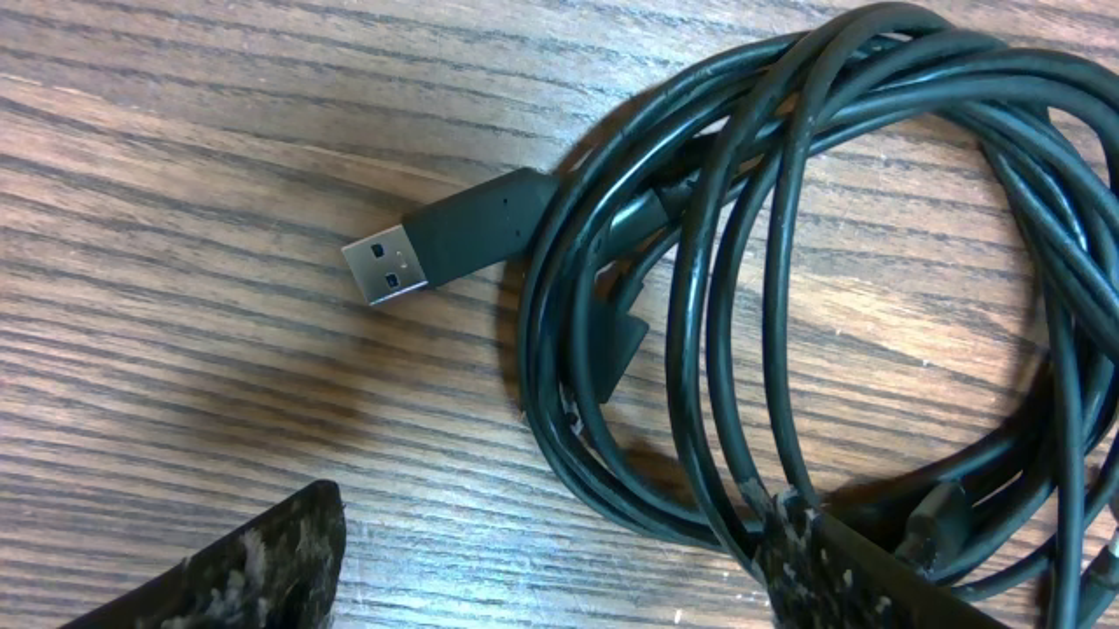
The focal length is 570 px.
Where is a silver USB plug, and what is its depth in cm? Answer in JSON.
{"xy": [382, 259], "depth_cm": 10.4}
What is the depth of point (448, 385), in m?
0.115
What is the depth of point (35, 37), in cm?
9.6
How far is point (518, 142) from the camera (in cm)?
11.0
